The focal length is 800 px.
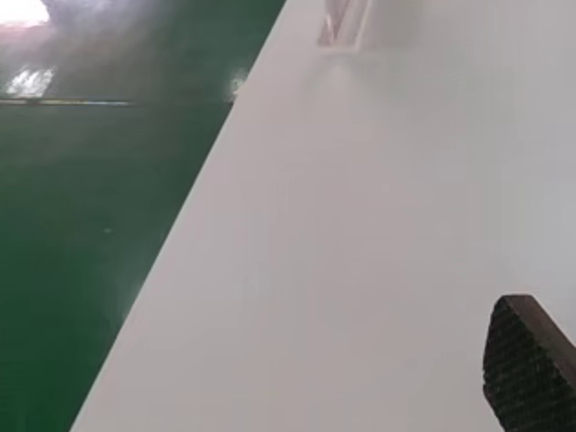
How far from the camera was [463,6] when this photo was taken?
2.800 feet

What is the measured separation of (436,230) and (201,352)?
0.715 feet

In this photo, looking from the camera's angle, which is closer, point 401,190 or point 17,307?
point 401,190

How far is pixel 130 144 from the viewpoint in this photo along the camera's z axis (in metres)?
1.764

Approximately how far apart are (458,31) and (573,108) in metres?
0.145

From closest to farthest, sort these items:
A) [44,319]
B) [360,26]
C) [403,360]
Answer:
1. [403,360]
2. [360,26]
3. [44,319]

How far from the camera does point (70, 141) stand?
178.3 cm

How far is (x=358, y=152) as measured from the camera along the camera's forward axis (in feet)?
2.386

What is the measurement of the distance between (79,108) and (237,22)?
0.464 metres

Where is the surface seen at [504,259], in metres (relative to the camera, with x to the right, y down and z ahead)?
(0.166, 0.035, 0.644)

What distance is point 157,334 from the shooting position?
61.0 centimetres

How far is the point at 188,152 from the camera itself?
1.737m

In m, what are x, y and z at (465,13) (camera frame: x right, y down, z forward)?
(0.175, -0.203, 0.845)

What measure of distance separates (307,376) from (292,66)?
1.139 ft

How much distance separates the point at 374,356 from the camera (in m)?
0.594

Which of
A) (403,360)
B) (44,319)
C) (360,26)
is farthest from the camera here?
(44,319)

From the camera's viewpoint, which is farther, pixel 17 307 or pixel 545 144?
pixel 17 307

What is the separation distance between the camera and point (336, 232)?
669 millimetres

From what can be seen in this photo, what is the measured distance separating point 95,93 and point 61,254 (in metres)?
0.489

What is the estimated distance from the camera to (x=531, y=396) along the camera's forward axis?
0.144 metres

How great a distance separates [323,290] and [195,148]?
3.780ft

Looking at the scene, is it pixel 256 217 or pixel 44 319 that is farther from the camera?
pixel 44 319

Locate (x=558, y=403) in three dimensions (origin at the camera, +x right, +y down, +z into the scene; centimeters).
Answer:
(4.4, 3.1, 13.4)
